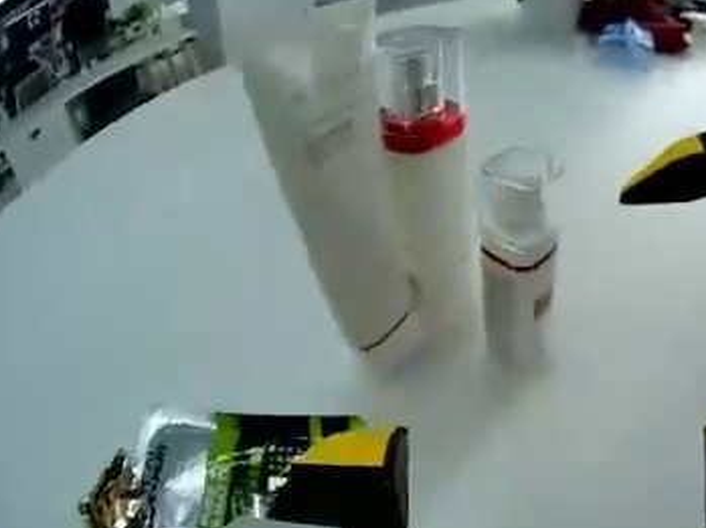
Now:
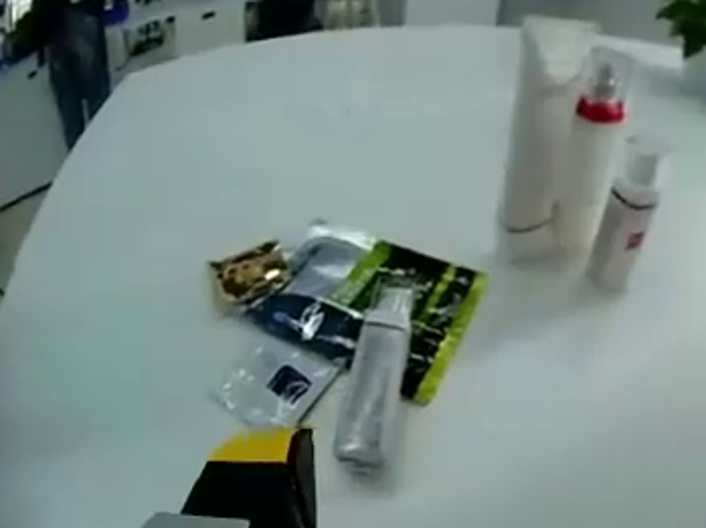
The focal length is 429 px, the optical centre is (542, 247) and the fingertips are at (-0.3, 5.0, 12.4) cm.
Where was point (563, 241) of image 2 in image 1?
[441, 320]
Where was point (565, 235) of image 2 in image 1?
[440, 312]
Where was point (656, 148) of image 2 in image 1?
[530, 174]
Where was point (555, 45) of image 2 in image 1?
[308, 63]
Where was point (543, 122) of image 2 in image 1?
[337, 189]
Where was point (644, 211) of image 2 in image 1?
[541, 267]
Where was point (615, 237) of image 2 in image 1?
[515, 304]
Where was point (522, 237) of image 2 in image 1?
[385, 345]
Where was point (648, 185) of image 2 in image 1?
[536, 230]
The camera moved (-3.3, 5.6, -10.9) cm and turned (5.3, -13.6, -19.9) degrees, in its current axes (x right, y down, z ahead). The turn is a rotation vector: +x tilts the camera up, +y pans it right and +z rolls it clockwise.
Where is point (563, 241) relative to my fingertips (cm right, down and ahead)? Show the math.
In image 1: (441, 320)
Lens distortion: small
Without the rotation = (441, 320) rotated by (-5.3, 13.6, 19.9) degrees = (517, 337)
Parallax in y = 337 - 241 = 96 px
Pixels from centre = 337 - 247 = 90 px
Depth = (focal length * move down - pixels from centre * move ahead) / parallax = (429 * 5.6 - 90 * (-10.9)) / 96 = (2402.4 - (-981)) / 96 = 3383.4 / 96 = 35.2 cm
Right of the camera = (x - centre x) * depth / focal length = (563 - 542) * 35.2 / 429 = 1.7 cm
Down from the camera = (y - centre y) * depth / focal length = (241 - 247) * 35.2 / 429 = -0.5 cm
Offset = (right, down, depth) - fingertips = (1.7, -0.5, 35.2) - (-0.3, 5.0, 12.4) = (2.0, -5.5, 22.8) cm
Between the fingers? no
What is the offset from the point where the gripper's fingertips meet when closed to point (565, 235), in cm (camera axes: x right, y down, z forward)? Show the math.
In image 1: (440, 312)
Lens distortion: small
Without the rotation = (440, 312) rotated by (-5.3, 13.6, 19.9) degrees = (519, 329)
Parallax in y = 329 - 235 = 94 px
Pixels from centre = 329 - 247 = 82 px
Depth = (focal length * move down - pixels from centre * move ahead) / parallax = (429 * 5.6 - 82 * (-10.9)) / 94 = (2402.4 - (-893.8)) / 94 = 3296.2 / 94 = 35.1 cm
Right of the camera = (x - centre x) * depth / focal length = (565 - 542) * 35.1 / 429 = 1.9 cm
Down from the camera = (y - centre y) * depth / focal length = (235 - 247) * 35.1 / 429 = -1.0 cm
Offset = (right, down, depth) - fingertips = (1.9, -1.0, 35.1) - (-0.3, 5.0, 12.4) = (2.2, -6.0, 22.7) cm
Between the fingers? no
